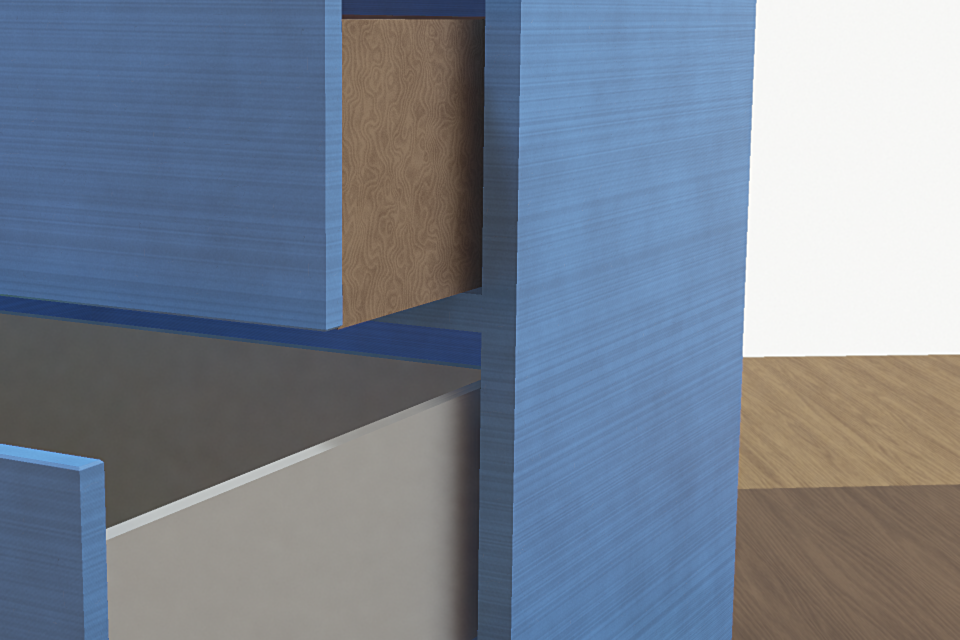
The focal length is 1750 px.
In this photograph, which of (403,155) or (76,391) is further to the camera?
(76,391)

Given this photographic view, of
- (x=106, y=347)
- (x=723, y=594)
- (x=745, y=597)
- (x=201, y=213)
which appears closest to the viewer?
(x=201, y=213)

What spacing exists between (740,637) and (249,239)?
77.9 cm

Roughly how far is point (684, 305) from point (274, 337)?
36.2 centimetres

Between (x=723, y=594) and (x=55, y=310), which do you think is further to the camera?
(x=55, y=310)

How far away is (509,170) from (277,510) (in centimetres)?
19.1

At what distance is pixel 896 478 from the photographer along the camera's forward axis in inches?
169.07

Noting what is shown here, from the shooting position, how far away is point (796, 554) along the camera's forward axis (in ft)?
5.127

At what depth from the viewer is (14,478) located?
56.7 cm

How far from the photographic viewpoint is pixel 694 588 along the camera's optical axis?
3.349 ft

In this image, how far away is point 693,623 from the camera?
1025 mm

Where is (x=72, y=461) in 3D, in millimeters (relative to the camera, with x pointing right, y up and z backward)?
(-131, -45, -562)

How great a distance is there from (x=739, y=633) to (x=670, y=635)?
0.390m

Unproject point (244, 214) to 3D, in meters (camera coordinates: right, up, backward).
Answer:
(-0.093, 0.042, -0.688)

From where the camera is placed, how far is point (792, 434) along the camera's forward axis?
4.726 m

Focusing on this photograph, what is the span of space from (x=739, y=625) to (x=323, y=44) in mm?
842

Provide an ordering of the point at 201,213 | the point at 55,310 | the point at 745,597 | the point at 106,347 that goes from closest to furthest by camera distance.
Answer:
the point at 201,213, the point at 106,347, the point at 55,310, the point at 745,597

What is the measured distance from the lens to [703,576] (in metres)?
1.033

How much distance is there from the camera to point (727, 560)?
107.1 cm

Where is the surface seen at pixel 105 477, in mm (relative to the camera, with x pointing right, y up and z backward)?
(-207, -87, -968)

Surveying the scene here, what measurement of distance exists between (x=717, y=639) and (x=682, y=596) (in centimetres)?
8.0

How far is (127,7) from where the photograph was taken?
699 millimetres
